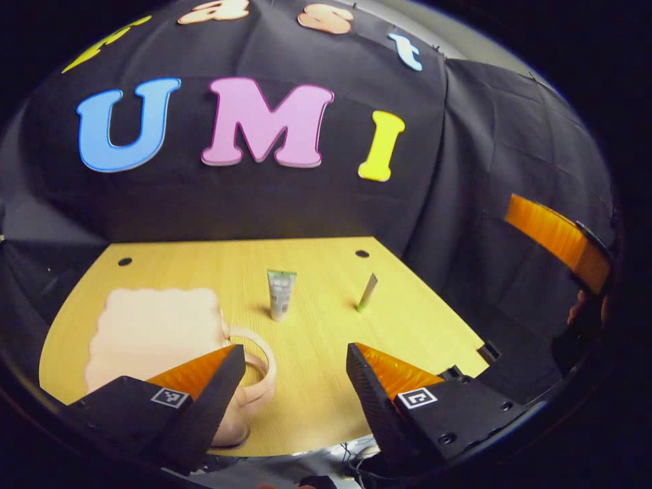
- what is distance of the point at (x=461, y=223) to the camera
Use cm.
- 83.2 cm
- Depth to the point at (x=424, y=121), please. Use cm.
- 67.2 cm
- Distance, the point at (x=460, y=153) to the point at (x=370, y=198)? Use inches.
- 20.6 in
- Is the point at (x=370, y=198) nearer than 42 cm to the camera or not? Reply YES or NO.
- NO
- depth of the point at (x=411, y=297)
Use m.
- 0.592 m
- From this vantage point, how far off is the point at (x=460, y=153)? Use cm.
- 75.1 cm
